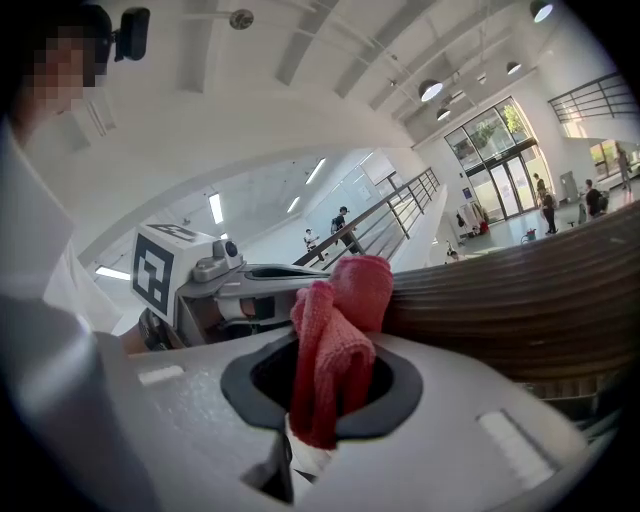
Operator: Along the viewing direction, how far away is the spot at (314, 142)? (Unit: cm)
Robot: 178.7 cm
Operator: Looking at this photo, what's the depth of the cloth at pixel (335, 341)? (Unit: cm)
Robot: 7.0 cm
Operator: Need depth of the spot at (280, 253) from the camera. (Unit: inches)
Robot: 251.9 in
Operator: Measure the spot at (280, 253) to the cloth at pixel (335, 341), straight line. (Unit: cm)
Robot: 662.1 cm
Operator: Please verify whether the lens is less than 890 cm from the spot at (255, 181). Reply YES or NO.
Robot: YES
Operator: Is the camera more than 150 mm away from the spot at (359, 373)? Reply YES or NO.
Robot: NO
